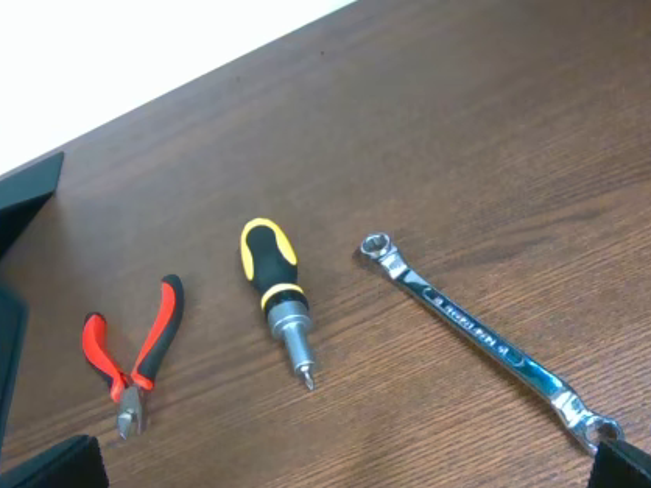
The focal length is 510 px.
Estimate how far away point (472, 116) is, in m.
0.363
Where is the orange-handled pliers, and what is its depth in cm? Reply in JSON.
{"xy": [130, 387], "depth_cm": 28.7}
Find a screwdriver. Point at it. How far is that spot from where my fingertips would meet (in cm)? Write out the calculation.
Where the fingertips would meet: pixel (344, 464), depth ≈ 9.5 cm
Screwdriver: pixel (268, 258), depth ≈ 29.0 cm
Ahead = object depth - fingertip depth = 29.0 - 9.5 = 19.5 cm
Right of the fingertips ≈ -4.4 cm
Down from the fingertips ≈ -4.7 cm
Total distance = √(ahead² + right² + down²) = √(19.5² + (-4.4)² + (-4.7)²) = 20.5 cm
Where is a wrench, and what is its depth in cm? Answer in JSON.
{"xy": [591, 427], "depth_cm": 20.0}
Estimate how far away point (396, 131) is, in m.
0.380
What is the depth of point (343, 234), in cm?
32.5
